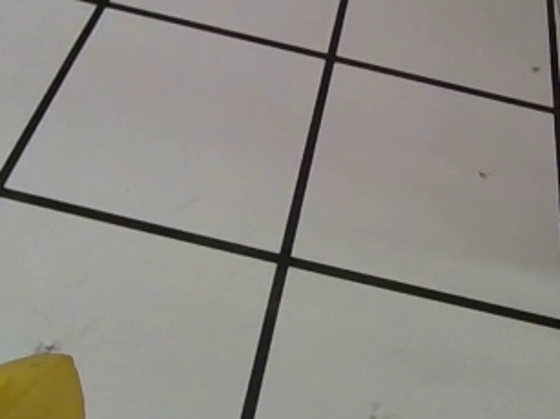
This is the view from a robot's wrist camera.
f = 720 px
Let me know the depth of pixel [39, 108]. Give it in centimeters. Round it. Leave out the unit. 27
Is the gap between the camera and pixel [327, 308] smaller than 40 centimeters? Yep.
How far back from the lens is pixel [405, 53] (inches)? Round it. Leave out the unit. 12
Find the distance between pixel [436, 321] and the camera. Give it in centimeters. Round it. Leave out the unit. 24
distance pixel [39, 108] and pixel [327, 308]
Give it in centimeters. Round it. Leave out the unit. 13
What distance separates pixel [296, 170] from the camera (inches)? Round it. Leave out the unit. 10
